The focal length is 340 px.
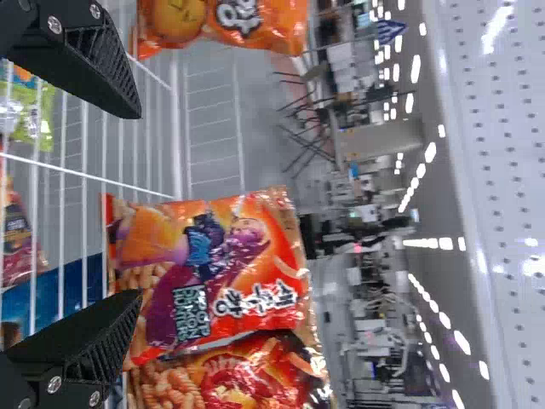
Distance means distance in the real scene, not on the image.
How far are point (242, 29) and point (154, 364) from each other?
38.1 cm

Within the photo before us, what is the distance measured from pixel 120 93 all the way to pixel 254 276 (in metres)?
0.252

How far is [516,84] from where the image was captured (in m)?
0.355

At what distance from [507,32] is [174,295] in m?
0.447

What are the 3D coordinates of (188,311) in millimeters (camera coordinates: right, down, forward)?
(-84, 105, 322)

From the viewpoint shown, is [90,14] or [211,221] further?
[211,221]

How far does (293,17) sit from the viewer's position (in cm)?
40.2

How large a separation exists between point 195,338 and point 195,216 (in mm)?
120

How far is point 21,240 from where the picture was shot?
46.0cm

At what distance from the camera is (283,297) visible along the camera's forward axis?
1.164 ft

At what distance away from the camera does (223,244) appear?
347 millimetres

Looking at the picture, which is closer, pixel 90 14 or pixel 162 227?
pixel 90 14

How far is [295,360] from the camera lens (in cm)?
35.8

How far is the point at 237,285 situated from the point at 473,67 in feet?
1.149

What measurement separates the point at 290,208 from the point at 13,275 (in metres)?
0.391

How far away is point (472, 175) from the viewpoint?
0.356m

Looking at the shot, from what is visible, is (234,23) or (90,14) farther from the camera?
(234,23)

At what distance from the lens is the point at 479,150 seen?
358 mm

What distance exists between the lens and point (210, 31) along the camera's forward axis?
39.7 centimetres

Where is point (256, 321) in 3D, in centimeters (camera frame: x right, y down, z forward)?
(-2.0, 12.1, 33.9)

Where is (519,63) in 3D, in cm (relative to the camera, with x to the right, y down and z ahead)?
(26.0, -14.9, 35.6)
